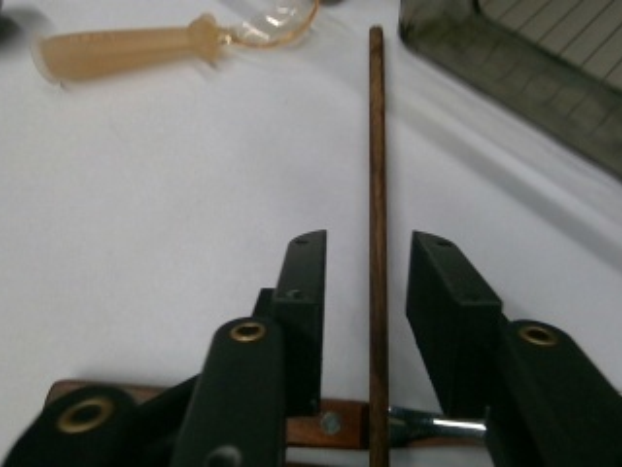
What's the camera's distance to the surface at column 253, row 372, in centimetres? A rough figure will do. Depth: 6 centimetres.
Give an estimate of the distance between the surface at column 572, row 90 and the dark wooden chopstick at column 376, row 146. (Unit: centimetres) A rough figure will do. It comes to 7 centimetres.
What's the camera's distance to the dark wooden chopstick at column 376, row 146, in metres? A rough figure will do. About 0.16 metres.
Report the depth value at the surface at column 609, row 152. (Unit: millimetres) 142 millimetres or so.
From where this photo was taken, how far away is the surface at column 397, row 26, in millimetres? Depth: 192 millimetres.
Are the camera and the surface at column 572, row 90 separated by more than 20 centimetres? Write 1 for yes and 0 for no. 0
